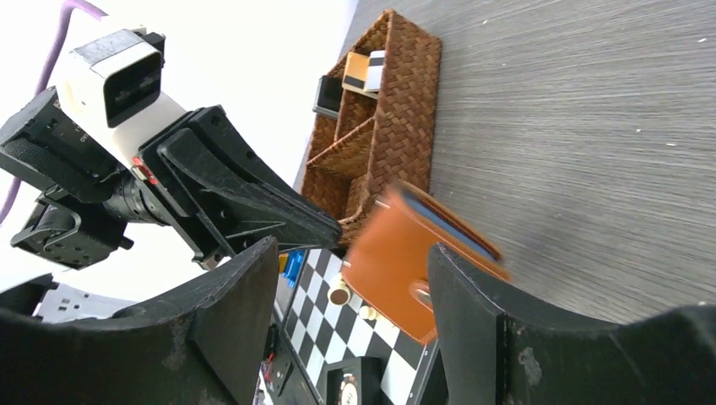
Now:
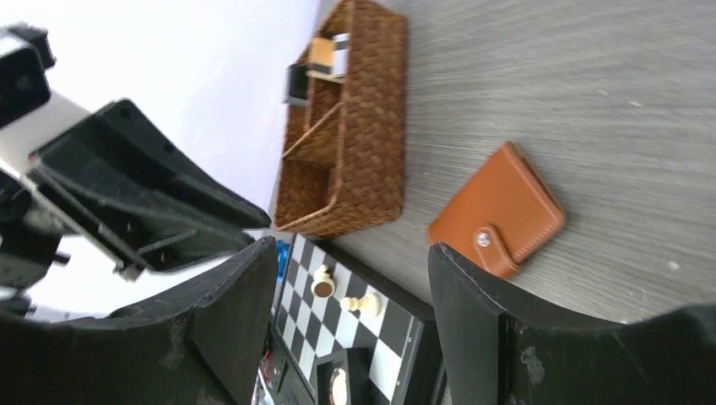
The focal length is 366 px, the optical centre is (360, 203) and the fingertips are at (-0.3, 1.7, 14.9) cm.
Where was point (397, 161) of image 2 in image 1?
[423, 178]
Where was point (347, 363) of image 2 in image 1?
[359, 372]
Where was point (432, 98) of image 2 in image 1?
[462, 120]
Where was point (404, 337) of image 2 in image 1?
[420, 350]
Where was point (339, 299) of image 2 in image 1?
[355, 307]
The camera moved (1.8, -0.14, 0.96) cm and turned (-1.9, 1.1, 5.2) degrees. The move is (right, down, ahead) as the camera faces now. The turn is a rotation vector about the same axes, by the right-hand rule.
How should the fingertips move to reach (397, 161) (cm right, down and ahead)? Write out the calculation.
Match in image 1: (423, 178)
Lens distortion: small
Corrected for the turn = (423, 178) rotated by (1.9, -1.1, -5.2) degrees = (413, 161)
Shift in x = 413 − 397 = 16 px
Pixels from centre = 413 − 360 = 53 px
Depth = (focal length × move right − pixels from centre × move ahead) ÷ shift = (366 × 1.8 − 53 × 0.96) ÷ 16 = (658.8 − 50.88) ÷ 16 = 607.92 ÷ 16 = 38.0 cm
Right of the camera = (x − centre x) × depth ÷ focal length = (397 − 360) × 38.0 ÷ 366 = 3.8 cm
Down from the camera = (y − centre y) × depth ÷ focal length = (161 − 203) × 38.0 ÷ 366 = -4.4 cm
From the fingertips = (right, down, depth) − fingertips = (3.8, -4.4, 38.0) − (-0.3, 1.7, 14.9) = (4.1, -6.1, 23.1) cm
Would the fingertips close on that exact spot? no
